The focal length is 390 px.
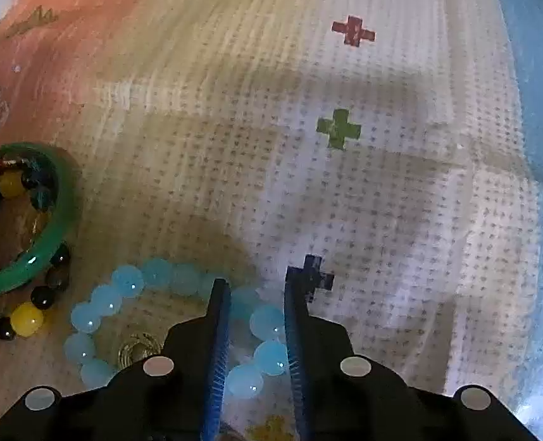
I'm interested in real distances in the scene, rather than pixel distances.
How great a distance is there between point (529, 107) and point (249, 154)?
0.135 metres

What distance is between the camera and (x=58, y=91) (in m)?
0.163

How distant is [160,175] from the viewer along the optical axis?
14.5cm

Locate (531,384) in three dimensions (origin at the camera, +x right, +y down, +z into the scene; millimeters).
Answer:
(97, 62, 111)

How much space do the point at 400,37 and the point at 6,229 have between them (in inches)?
7.90

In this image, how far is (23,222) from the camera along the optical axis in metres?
0.143

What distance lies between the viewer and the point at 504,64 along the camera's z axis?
15.9 centimetres

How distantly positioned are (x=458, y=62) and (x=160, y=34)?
0.145 m

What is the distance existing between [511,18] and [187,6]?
18.4 centimetres

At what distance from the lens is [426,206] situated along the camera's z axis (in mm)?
134

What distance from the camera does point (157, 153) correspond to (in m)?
0.148

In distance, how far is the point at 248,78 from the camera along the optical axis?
0.511ft

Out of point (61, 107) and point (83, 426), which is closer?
point (83, 426)

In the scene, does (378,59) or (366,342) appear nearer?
(366,342)

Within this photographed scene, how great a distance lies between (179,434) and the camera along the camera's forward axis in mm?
65

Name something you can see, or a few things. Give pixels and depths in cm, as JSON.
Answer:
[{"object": "striped cloth", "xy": [505, 116], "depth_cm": 14.7}]

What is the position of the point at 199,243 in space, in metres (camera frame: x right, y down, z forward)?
(-0.025, 0.008, 0.135)
